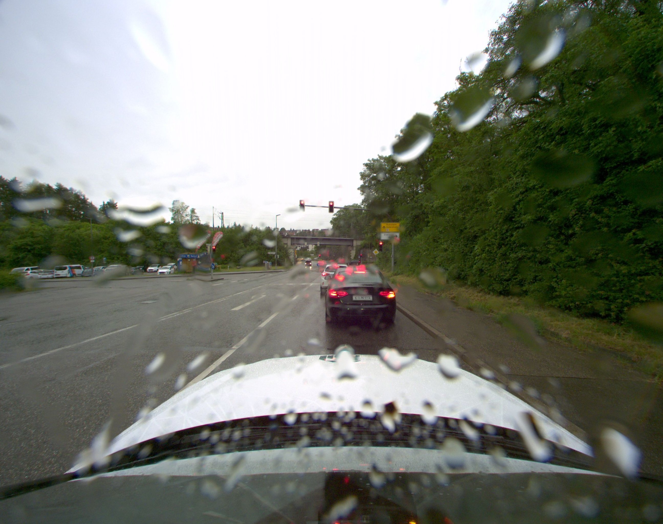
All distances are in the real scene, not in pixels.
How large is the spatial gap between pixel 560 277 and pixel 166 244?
64.9m

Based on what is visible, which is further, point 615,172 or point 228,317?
point 228,317

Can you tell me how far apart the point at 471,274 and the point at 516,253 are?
255cm

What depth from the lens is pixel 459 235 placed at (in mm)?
11060

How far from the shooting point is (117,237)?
53919mm

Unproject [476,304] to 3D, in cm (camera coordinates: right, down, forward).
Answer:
(457, 142, 811)

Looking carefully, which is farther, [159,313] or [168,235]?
[168,235]

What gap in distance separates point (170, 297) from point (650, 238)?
15260 mm

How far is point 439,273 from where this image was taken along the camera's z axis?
1268cm

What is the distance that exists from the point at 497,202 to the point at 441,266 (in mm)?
4952

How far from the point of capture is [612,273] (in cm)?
462

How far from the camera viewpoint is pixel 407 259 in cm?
1947

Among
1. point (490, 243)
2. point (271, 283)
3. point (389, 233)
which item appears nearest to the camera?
point (490, 243)

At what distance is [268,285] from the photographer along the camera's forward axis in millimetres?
16873

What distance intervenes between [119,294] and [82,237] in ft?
195

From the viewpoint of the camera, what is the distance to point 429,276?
13.6 meters

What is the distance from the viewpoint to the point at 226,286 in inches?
645

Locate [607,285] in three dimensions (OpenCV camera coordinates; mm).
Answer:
(5184, 463, 4737)

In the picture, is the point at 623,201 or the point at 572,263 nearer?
the point at 623,201

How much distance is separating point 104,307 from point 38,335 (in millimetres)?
4355

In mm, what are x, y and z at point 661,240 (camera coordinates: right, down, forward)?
(5115, -307, 3901)

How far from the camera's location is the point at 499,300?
300 inches

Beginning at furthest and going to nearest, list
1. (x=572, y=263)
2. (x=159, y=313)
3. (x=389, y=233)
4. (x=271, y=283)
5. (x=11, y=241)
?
(x=11, y=241) → (x=389, y=233) → (x=271, y=283) → (x=159, y=313) → (x=572, y=263)
